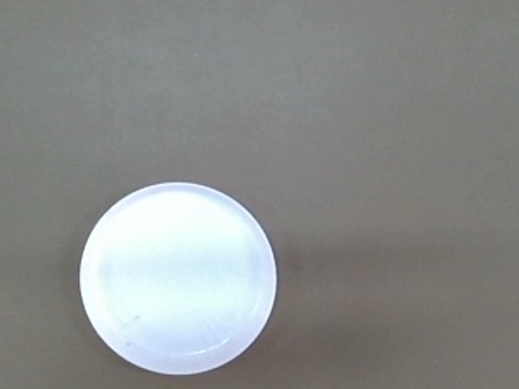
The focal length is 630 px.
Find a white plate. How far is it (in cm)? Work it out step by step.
Position in the image: (178, 272)
Edges: (80, 278), (275, 278)
Size in pixels = 275 − 80 = 195 px
Actual size ≈ 18.5 cm
Depth = focal length × actual size ÷ size in pixels = 630 × 18.5 ÷ 195 = 59.8 cm
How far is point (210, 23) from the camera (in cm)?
57.1
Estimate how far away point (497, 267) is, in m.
0.618
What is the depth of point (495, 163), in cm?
60.0
